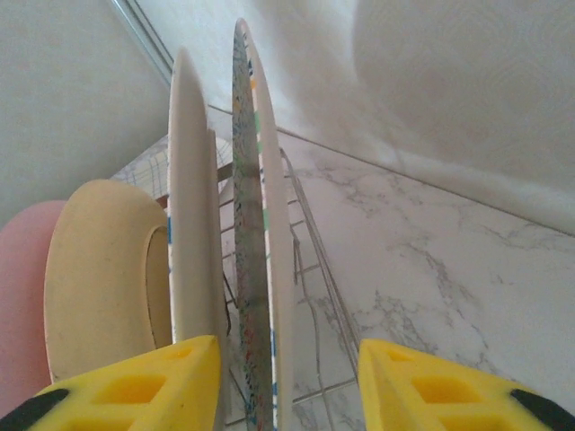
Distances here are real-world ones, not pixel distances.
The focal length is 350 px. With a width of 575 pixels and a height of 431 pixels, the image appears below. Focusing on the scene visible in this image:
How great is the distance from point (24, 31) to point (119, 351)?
2.262 ft

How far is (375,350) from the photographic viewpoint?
0.080 metres

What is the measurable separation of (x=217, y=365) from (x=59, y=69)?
2.481ft

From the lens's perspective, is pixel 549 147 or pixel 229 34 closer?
pixel 549 147

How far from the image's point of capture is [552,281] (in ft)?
0.852

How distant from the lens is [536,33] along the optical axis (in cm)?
19.5

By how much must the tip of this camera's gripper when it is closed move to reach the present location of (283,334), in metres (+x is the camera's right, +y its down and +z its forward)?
(-0.002, -0.005, 0.001)

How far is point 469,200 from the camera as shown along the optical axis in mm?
335

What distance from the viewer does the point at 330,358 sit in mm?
288

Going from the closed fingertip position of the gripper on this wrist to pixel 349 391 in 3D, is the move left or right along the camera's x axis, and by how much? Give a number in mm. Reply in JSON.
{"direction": "right", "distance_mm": 47}

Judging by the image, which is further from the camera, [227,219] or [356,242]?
[227,219]

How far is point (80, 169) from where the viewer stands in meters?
0.731

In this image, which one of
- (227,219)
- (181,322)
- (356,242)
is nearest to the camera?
(181,322)

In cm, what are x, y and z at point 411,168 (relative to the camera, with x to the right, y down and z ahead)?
(13.2, -5.3, 37.3)

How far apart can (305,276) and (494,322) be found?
165 millimetres

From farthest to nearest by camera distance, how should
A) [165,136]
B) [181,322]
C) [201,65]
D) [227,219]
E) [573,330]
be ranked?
[165,136], [201,65], [227,219], [573,330], [181,322]

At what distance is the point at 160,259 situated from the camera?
221 mm

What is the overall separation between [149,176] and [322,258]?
41.2cm

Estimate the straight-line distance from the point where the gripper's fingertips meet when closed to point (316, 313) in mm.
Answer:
234

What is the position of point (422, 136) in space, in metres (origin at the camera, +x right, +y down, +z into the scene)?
(0.125, -0.076, 0.324)

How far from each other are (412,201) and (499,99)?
13.9 cm

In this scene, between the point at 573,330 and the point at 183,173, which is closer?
the point at 183,173

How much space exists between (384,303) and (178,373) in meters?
0.258

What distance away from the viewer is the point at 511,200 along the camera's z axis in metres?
0.298

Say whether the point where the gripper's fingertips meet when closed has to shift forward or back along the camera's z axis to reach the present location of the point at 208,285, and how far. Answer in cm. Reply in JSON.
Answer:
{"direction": "forward", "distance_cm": 2.2}

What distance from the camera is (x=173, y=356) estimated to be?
0.079 meters

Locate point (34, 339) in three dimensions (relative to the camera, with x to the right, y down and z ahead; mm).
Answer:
(-115, 55, 159)
